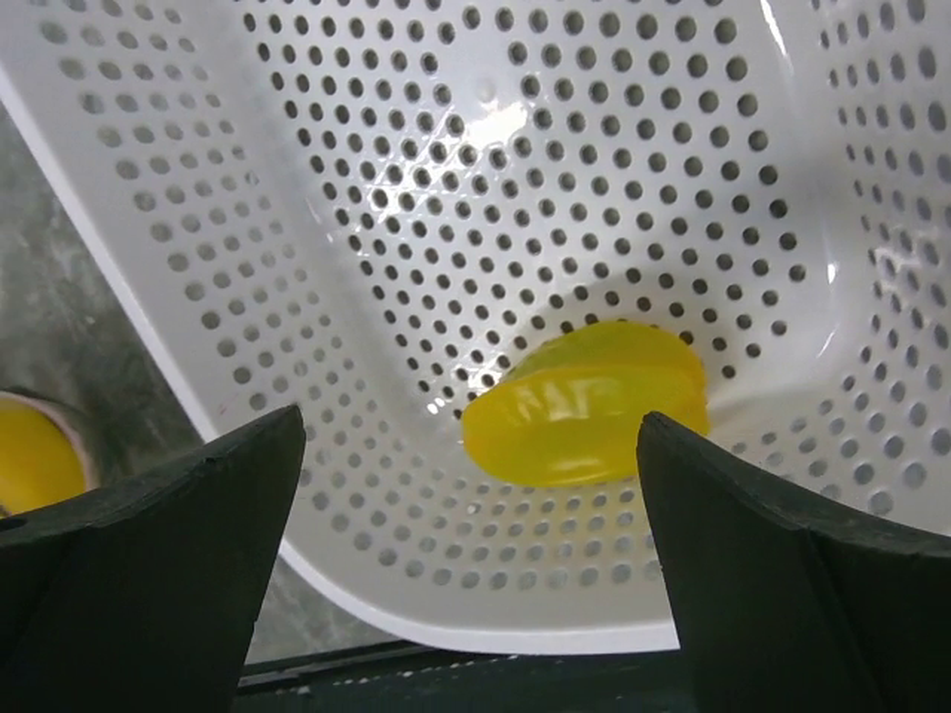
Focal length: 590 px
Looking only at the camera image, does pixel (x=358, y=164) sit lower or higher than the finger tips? In the camera image, pixel (x=358, y=164) appears higher than the finger tips.
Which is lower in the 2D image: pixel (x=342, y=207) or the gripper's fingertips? The gripper's fingertips are lower in the 2D image.
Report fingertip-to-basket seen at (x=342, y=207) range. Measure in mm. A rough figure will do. About 141 mm from the basket.
